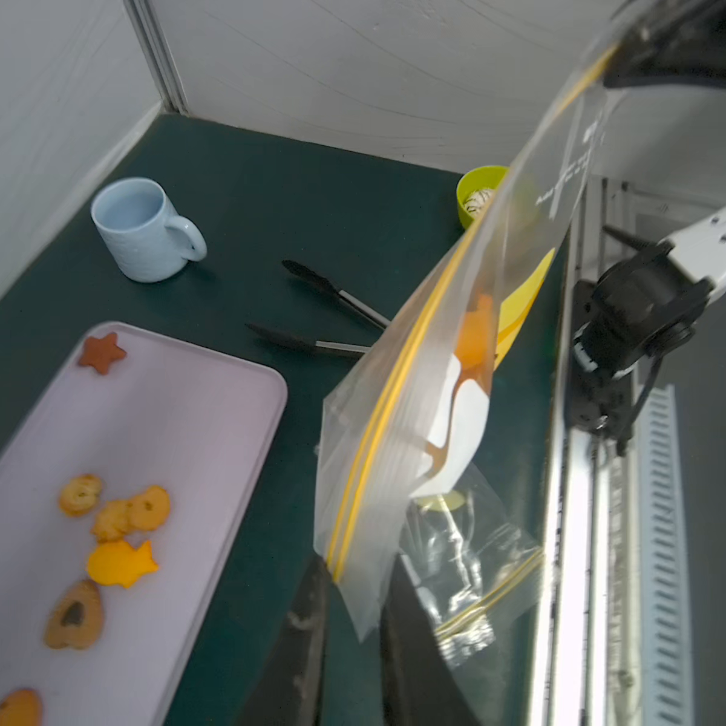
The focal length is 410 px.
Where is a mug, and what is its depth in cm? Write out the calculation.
Pixel: (152, 238)
Edge pixels: (108, 248), (175, 210)
Size in pixels = sqrt((175 - 108)^2 + (248 - 210)^2) = 77 px
Actual size ≈ 9.3 cm
Depth = focal length * actual size / size in pixels = 410 * 9.3 / 77 = 49.5 cm
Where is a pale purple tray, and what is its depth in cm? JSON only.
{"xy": [172, 421], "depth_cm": 45.7}
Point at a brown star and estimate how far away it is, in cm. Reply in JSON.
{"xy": [100, 351], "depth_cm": 48.5}
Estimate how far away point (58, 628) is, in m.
0.364
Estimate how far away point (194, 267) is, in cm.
56.1
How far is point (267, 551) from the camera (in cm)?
39.7
